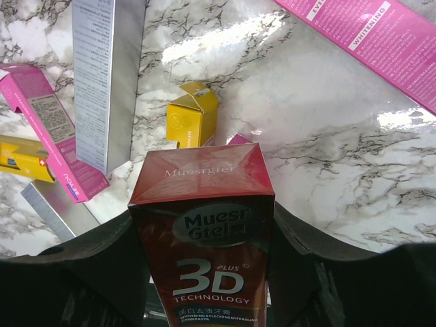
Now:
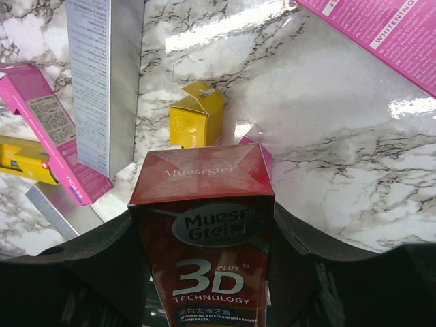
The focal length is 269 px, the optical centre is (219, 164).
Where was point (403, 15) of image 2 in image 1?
[376, 21]
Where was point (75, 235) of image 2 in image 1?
[71, 233]
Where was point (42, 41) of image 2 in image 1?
[45, 42]
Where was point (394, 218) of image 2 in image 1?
[376, 211]
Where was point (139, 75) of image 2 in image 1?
[138, 75]
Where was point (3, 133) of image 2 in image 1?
[1, 133]
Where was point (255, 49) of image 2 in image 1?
[247, 52]
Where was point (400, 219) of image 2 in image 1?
[382, 212]
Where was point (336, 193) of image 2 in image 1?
[323, 188]
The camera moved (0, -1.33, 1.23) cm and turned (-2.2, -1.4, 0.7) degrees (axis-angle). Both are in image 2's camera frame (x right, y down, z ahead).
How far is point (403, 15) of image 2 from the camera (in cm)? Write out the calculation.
Match in image 1: (376, 21)
Lens distortion: small
Without the rotation = (376, 21) rotated by (2.2, 1.4, -0.7) degrees = (387, 3)
Shift in x = 387 - 403 = -16 px
Pixels from centre = 387 - 219 = 168 px
Depth = (focal length * move right - pixels from centre * move ahead) / shift = (269 * 0 - 168 * 1.23) / (-16) = (0 - 206.64) / (-16) = -206.64 / (-16) = 12.9 cm
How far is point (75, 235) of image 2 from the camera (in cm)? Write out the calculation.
Match in image 1: (71, 233)
Lens distortion: small
Without the rotation = (71, 233) rotated by (2.2, 1.4, -0.7) degrees = (82, 223)
Shift in y = 223 - 235 = -12 px
Pixels from centre = 223 - 164 = 59 px
Depth = (focal length * move down - pixels from centre * move ahead) / shift = (269 * (-1.33) - 59 * 1.23) / (-12) = (-357.77 - 72.57) / (-12) = -430.34 / (-12) = 35.9 cm
